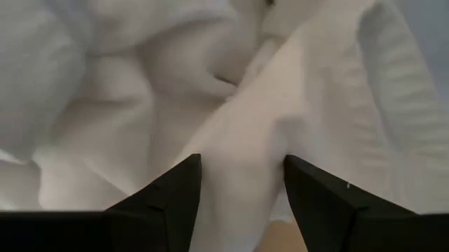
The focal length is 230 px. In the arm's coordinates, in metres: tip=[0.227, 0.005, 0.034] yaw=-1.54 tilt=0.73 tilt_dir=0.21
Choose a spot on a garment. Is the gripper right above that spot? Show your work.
Garment: pixel (242, 161)
Where the gripper would land: (245, 165)
Error right in the image ≈ -0.001 m
Error up in the image ≈ 0.001 m
Image right, in the arm's axes = (cos(yaw), sin(yaw)) = (cos(-1.54), sin(-1.54)) = (0.031, -1.000)
Image up, in the arm's axes = (-sin(yaw), cos(yaw)) = (1.000, 0.031)
Move = error right · image right + error up · image up = -0.001 · (0.031, -1.000) + 0.001 · (1.000, 0.031) = (0.001, 0.001) m
Target = tip + move = (0.227, 0.005) + (0.001, 0.001) = (0.228, 0.006) m
Length of the move = √(0.001² + 0.001²) = 0.001 m
Lined up (within 0.02 m)? 0.001 < 0.02, so yes
